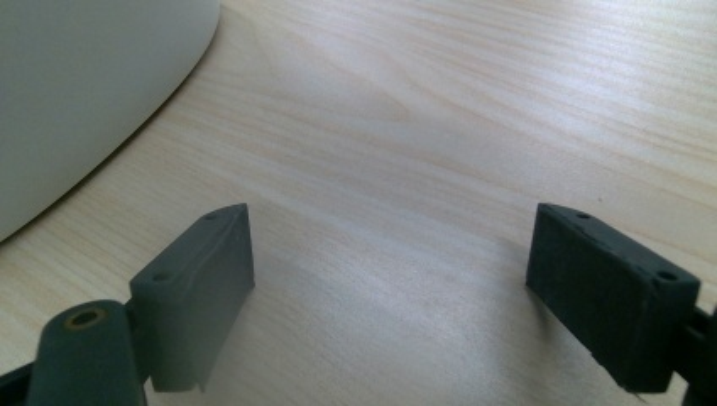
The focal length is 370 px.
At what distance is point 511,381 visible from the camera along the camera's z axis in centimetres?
9.5

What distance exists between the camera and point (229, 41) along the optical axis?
154 millimetres

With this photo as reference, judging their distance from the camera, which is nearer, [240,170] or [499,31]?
[240,170]

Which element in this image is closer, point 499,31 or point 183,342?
point 183,342

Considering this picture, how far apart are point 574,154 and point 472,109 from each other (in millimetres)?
39

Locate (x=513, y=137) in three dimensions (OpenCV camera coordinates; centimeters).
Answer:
(5.6, -2.3, 13.2)

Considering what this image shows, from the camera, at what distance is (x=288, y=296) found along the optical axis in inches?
4.13

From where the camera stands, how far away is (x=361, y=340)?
0.327 feet

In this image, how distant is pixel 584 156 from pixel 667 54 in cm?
7.1

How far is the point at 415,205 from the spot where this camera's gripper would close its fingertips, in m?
0.013

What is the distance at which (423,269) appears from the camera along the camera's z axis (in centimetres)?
10.9

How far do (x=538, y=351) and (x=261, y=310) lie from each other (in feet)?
0.252

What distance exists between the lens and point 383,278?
0.354ft

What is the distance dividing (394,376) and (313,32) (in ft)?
0.447

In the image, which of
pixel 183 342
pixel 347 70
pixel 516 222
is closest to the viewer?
pixel 183 342

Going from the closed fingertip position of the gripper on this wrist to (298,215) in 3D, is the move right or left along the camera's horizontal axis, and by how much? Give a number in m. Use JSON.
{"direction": "left", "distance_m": 0.028}

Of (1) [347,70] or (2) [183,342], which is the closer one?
(2) [183,342]

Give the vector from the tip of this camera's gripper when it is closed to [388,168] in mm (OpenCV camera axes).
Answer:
(1, -18, 13)

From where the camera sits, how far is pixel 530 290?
107 mm

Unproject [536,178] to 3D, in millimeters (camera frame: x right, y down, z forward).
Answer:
(61, -8, 124)

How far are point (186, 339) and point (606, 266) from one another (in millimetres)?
77

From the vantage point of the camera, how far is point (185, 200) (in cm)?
11.9

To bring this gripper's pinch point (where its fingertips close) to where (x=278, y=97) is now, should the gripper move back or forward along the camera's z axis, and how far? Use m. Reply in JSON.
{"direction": "forward", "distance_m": 0.028}

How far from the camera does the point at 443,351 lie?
0.099 metres

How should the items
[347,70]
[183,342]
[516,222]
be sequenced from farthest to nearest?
[347,70]
[516,222]
[183,342]

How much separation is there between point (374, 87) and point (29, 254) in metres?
0.127

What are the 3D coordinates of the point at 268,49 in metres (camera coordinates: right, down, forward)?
(-0.037, -0.063, 0.152)
